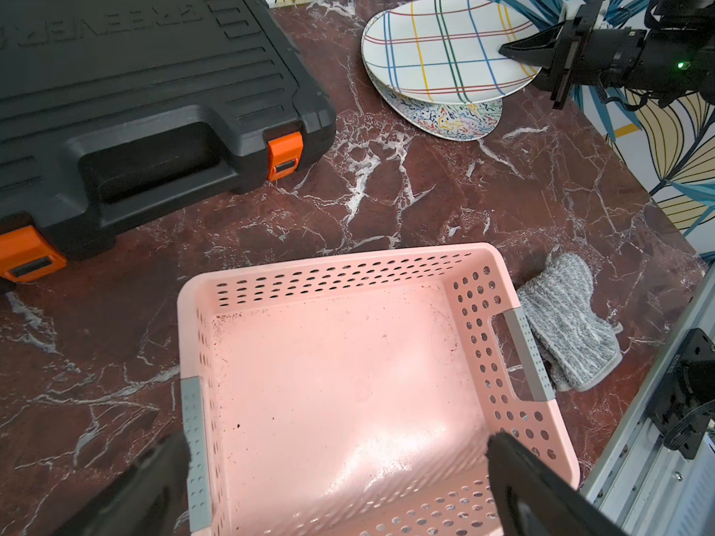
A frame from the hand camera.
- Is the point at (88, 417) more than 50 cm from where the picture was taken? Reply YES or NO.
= NO.
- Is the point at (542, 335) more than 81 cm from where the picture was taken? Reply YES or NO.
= NO.
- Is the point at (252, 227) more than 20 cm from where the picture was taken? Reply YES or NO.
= YES.
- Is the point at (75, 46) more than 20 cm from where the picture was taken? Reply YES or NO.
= YES.
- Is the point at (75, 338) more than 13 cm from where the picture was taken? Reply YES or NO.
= YES.
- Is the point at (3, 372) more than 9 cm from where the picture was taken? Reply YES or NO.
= YES.
